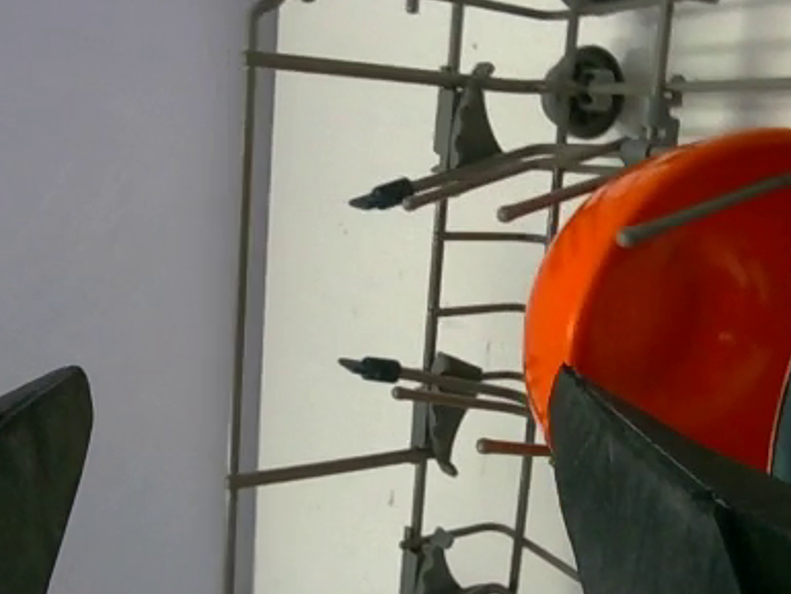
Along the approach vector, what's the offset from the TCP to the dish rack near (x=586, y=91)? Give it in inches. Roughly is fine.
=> Roughly 7 in.
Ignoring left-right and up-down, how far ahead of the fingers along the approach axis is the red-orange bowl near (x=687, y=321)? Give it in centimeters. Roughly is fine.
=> Roughly 4 cm.
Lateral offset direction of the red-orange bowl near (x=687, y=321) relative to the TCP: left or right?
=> Right.
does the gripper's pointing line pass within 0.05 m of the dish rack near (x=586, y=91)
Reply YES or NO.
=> NO.
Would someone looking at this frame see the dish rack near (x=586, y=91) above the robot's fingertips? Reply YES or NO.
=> YES.
